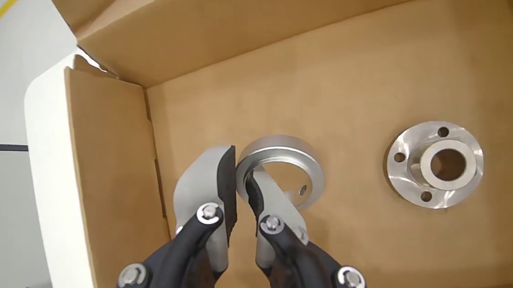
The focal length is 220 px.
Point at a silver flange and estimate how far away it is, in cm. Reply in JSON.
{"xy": [427, 177], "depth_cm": 12.3}
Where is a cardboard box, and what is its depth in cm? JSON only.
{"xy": [336, 36], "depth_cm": 15.8}
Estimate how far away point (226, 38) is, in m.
0.167
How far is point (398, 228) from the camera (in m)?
0.147
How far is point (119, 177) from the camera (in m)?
0.176
